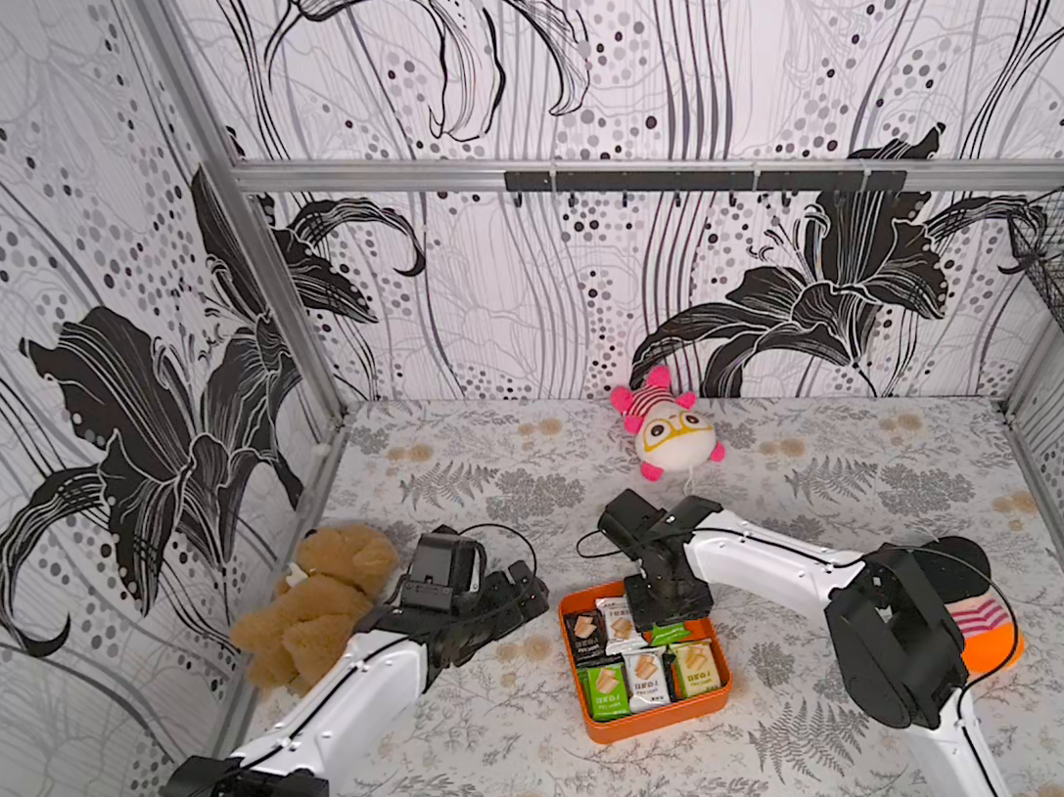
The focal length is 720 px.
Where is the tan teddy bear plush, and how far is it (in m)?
(341, 566), 0.930 m
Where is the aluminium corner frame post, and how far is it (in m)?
(256, 243), 0.995 m
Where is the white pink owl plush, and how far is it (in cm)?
(670, 434), 109.8 cm
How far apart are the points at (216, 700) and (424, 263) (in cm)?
66.9
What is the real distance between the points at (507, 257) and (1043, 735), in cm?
95.8
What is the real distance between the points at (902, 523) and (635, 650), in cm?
45.8
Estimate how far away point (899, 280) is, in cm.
109.5
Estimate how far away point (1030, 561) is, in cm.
103.7
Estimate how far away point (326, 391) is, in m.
1.212
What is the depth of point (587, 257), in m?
1.062
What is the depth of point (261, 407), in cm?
105.7
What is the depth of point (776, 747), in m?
0.870
